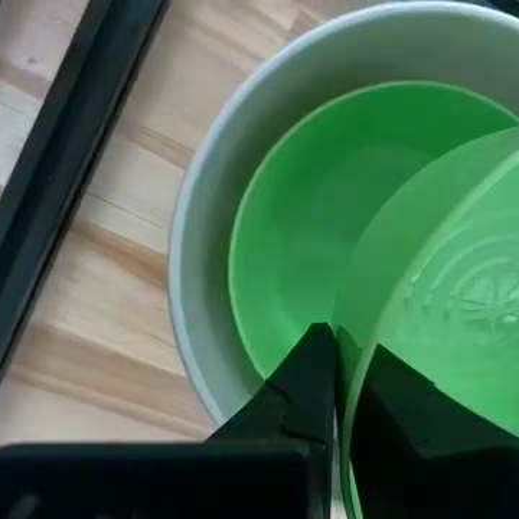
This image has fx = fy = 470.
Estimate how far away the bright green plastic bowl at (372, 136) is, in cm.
15.8
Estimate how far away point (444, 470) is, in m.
0.049
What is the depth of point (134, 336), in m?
0.195
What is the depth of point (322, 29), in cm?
12.4
